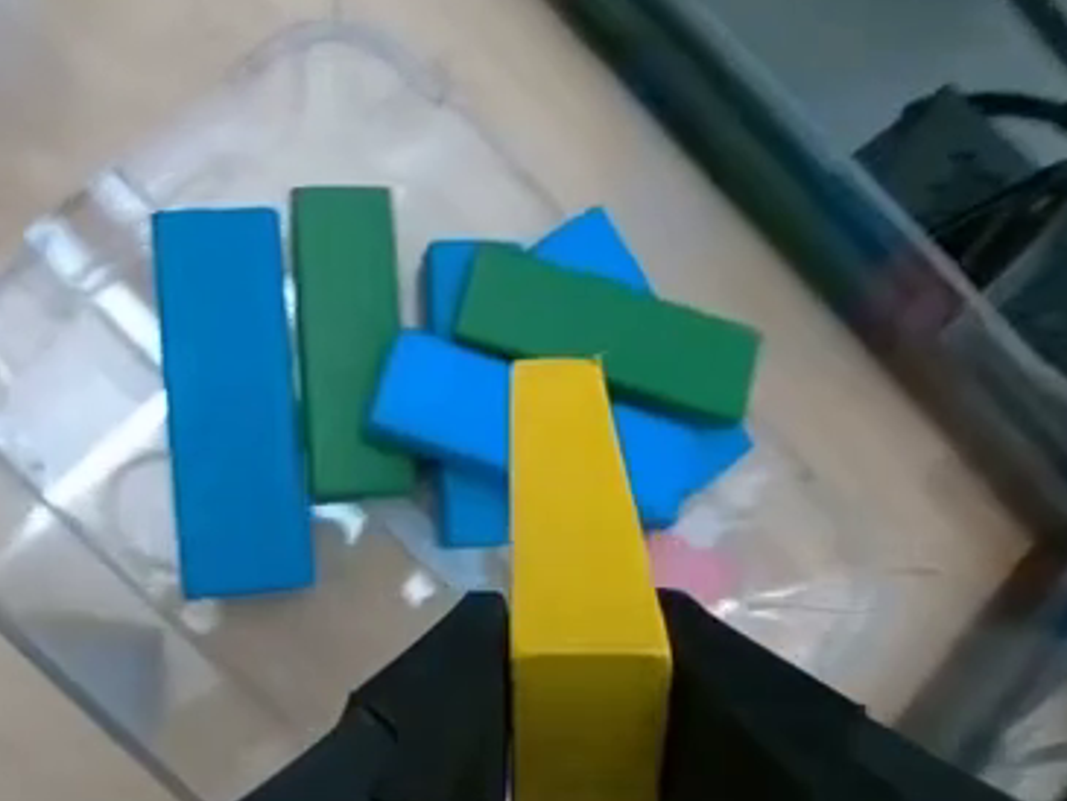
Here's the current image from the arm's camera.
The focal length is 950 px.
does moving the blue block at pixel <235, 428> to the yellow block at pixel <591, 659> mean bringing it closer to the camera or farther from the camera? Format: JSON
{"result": "closer"}

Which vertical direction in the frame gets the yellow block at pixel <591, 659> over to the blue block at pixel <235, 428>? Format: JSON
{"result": "up"}

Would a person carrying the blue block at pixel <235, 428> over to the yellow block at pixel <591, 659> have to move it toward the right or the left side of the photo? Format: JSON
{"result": "right"}

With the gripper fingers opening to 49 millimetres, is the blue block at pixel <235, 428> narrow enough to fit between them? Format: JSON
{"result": true}

